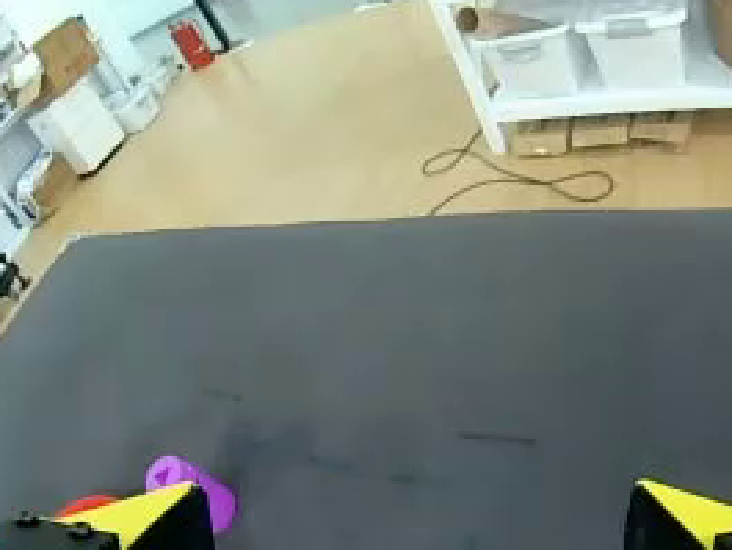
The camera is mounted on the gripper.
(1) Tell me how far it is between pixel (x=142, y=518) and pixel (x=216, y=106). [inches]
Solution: 143.8 inches
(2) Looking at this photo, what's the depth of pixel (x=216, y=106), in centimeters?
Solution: 345.4 centimeters
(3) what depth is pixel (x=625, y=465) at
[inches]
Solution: 10.2 inches
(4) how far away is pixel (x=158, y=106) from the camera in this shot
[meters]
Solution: 4.178 meters
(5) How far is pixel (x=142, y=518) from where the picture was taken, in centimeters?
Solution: 8.5 centimeters
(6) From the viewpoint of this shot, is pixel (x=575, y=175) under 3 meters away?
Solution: Yes
